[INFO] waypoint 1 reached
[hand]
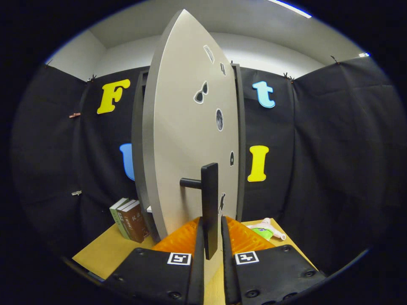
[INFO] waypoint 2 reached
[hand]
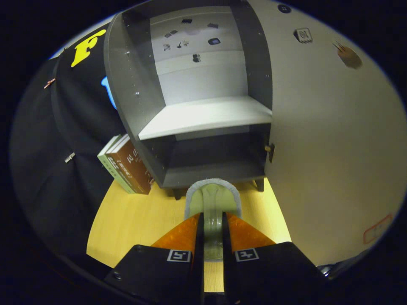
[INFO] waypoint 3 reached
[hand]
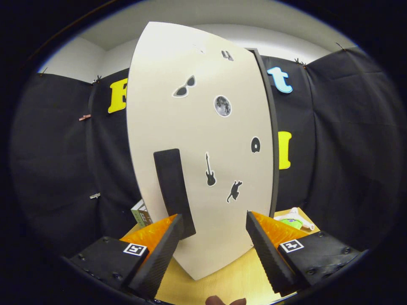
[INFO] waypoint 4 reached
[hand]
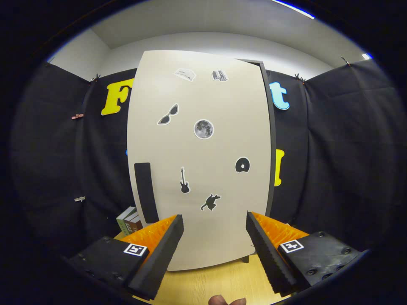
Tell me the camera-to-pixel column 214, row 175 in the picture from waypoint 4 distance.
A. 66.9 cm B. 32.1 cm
B. 32.1 cm
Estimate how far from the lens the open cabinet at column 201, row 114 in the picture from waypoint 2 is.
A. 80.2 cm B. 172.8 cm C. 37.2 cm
C. 37.2 cm
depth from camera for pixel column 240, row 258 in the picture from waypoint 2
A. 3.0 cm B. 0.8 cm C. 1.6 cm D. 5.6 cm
D. 5.6 cm
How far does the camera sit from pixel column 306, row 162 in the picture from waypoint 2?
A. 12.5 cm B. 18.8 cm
B. 18.8 cm
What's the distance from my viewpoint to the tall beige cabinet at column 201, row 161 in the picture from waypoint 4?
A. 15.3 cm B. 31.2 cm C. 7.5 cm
B. 31.2 cm
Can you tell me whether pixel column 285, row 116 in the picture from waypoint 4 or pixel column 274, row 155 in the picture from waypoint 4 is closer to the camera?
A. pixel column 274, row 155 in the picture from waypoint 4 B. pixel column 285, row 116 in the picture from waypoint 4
A. pixel column 274, row 155 in the picture from waypoint 4
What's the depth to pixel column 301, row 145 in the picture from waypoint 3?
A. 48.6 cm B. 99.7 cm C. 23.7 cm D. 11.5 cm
B. 99.7 cm
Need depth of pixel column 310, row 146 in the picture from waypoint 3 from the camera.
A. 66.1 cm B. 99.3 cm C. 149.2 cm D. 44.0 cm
B. 99.3 cm
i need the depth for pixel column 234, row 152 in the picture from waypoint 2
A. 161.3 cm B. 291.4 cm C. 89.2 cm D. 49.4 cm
D. 49.4 cm
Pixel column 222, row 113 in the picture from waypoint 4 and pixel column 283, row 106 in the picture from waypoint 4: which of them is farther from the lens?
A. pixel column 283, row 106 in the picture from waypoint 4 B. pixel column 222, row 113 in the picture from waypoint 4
A. pixel column 283, row 106 in the picture from waypoint 4
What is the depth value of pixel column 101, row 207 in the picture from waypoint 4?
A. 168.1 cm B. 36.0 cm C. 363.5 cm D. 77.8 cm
D. 77.8 cm
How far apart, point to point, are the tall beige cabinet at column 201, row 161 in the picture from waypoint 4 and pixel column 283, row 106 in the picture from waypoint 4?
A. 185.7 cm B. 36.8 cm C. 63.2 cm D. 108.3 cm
D. 108.3 cm
